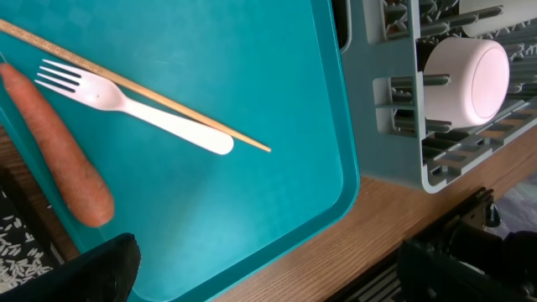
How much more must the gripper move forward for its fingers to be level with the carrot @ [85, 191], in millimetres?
99mm

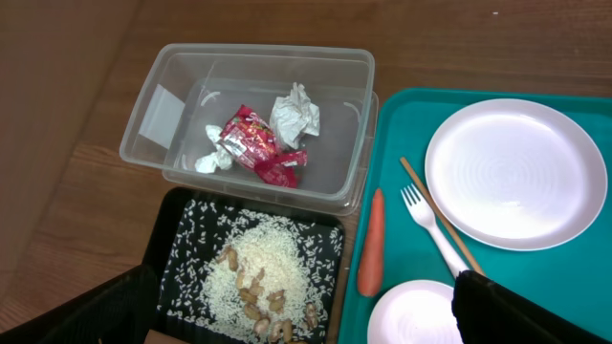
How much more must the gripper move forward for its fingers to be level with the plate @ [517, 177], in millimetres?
261mm

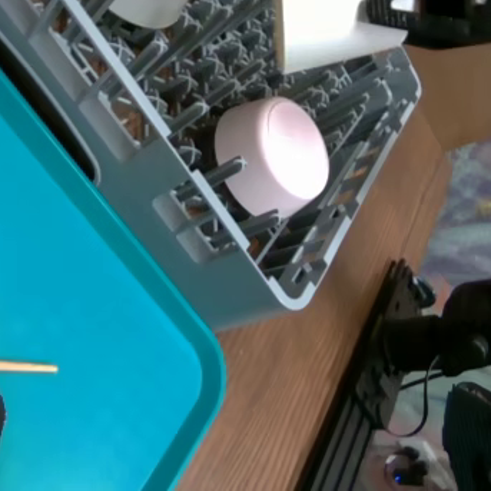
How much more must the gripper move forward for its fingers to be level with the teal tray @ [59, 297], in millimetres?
206mm

